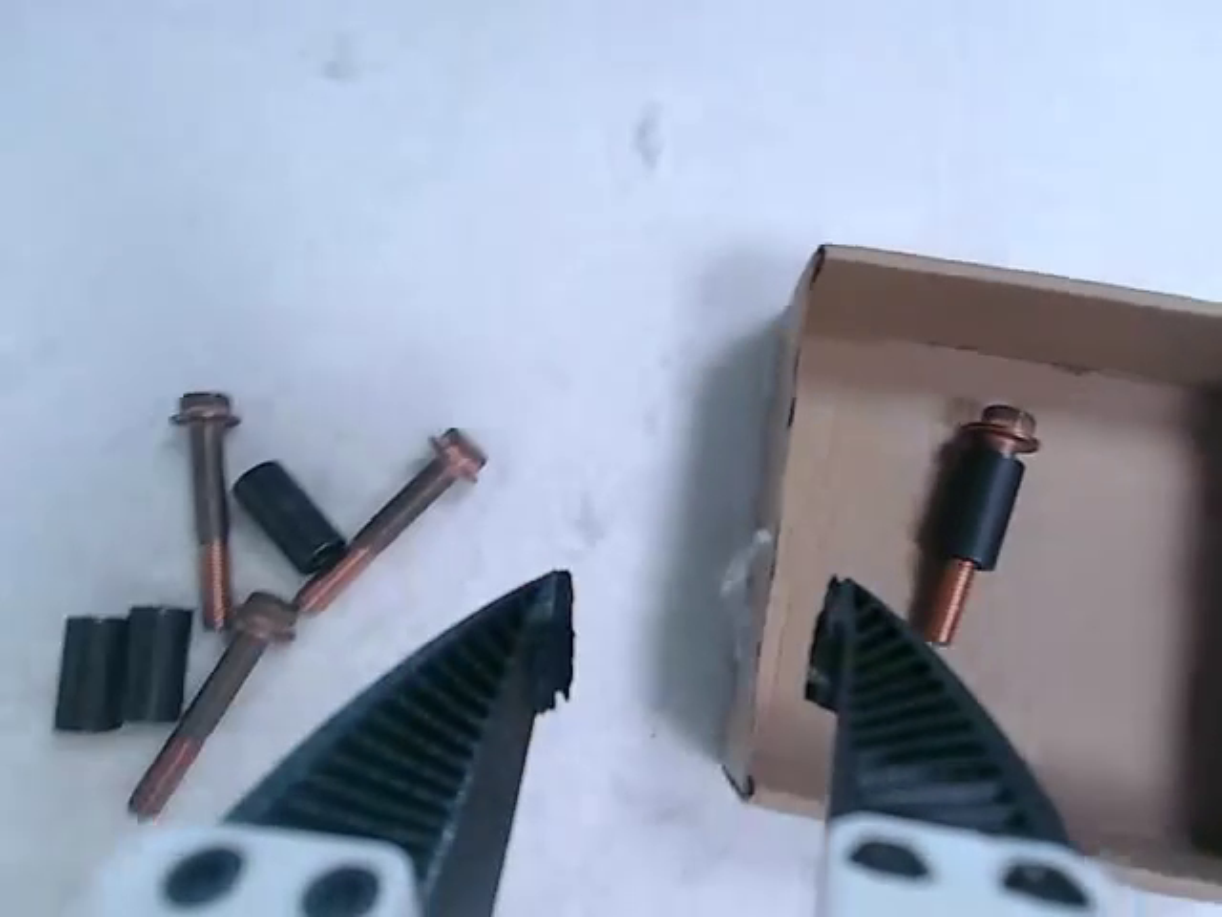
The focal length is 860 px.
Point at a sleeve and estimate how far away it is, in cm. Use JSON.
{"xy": [287, 511], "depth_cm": 25.6}
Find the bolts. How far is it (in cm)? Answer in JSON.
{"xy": [205, 507], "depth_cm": 26.3}
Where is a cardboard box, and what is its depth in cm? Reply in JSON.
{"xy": [993, 295], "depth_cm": 23.4}
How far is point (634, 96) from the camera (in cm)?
29.1
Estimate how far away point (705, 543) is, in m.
0.267
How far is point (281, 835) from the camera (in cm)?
7.6
